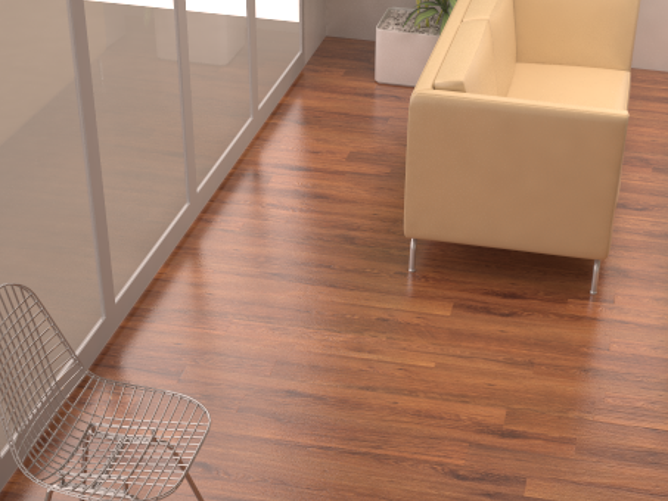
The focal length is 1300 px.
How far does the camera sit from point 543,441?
452cm

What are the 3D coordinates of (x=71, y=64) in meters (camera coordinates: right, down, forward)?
(-0.86, -0.61, 4.52)

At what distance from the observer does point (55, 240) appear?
4.51 m

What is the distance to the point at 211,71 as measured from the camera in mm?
6042

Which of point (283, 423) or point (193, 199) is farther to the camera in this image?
point (193, 199)

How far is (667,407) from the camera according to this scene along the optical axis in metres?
4.72

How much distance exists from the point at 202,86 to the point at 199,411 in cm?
181

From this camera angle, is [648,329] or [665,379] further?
[648,329]

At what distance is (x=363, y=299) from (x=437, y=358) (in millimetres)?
528

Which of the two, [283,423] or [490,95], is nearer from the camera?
[283,423]

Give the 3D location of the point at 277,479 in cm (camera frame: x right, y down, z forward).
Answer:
(-19, 77, 432)

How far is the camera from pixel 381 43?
748cm

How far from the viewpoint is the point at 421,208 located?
5.46 meters

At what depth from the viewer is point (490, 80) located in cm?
571

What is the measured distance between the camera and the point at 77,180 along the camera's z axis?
15.3ft

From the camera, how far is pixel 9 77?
408cm

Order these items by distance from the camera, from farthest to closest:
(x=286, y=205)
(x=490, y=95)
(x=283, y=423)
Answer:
(x=286, y=205), (x=490, y=95), (x=283, y=423)

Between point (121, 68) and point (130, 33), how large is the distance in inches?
5.9

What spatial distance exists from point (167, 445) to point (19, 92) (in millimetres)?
1211

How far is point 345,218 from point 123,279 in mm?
1270

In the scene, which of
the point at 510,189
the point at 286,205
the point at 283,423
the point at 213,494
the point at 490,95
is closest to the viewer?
the point at 213,494

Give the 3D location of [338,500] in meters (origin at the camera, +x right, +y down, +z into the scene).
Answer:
(0.01, 0.82, 4.23)

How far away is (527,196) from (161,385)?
1669 mm
